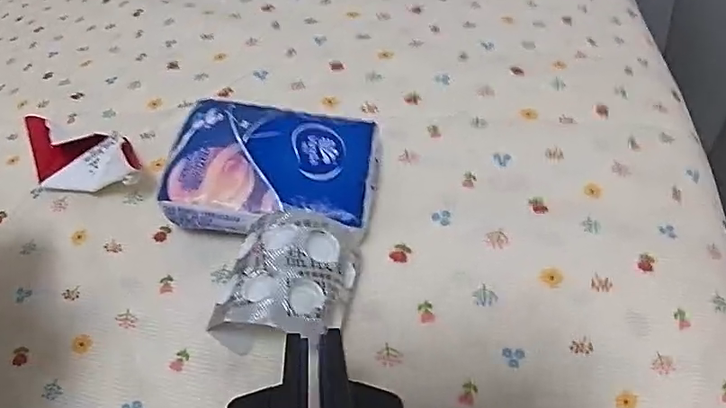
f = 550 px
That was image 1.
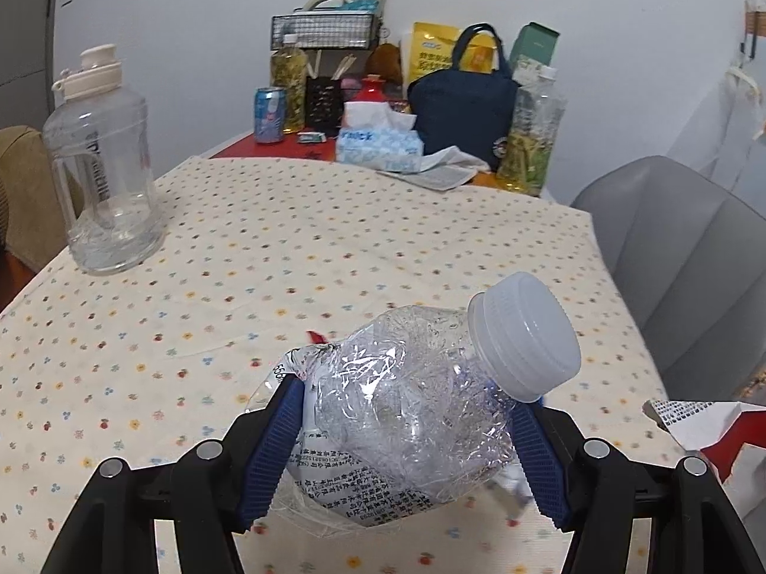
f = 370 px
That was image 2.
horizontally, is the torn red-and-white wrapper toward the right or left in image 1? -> left
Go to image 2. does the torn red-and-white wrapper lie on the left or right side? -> right
